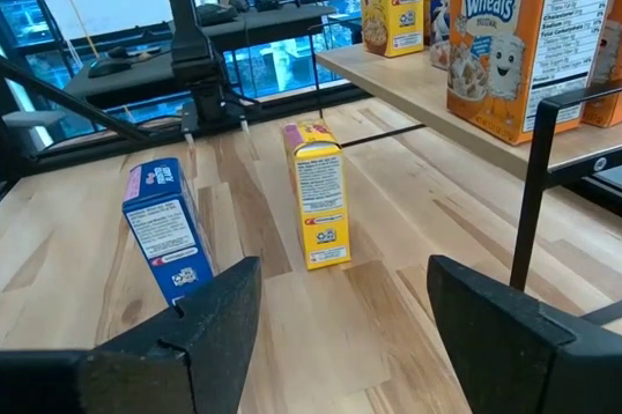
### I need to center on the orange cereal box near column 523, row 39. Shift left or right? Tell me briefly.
Right!

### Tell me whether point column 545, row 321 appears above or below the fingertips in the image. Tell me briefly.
Point column 545, row 321 appears below the fingertips in the image.

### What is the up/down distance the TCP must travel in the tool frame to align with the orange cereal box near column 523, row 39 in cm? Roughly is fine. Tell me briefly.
That's 7cm up, gripper frame.

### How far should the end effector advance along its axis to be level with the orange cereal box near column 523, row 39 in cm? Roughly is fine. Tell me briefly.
Approx. 10cm.

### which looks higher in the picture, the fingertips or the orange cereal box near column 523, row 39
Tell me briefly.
The orange cereal box near column 523, row 39 is higher in the picture.

